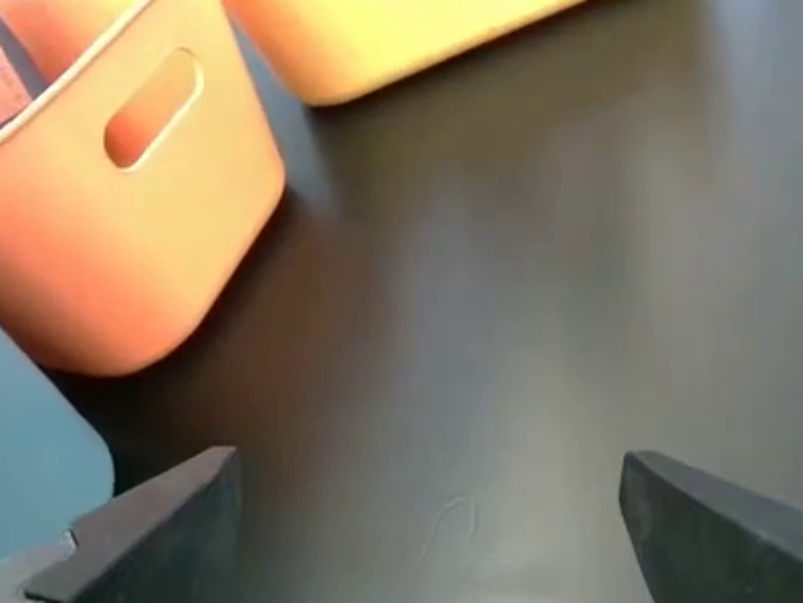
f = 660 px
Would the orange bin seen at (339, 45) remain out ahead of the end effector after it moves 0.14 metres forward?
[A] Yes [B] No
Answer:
[A] Yes
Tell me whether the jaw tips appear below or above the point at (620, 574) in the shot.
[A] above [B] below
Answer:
[A] above
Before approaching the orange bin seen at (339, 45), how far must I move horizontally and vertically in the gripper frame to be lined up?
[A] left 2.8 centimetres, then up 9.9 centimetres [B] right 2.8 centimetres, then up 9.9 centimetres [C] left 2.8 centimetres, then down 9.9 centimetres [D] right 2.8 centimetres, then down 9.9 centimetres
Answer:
[A] left 2.8 centimetres, then up 9.9 centimetres
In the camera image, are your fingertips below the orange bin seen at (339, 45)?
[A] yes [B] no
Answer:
[A] yes
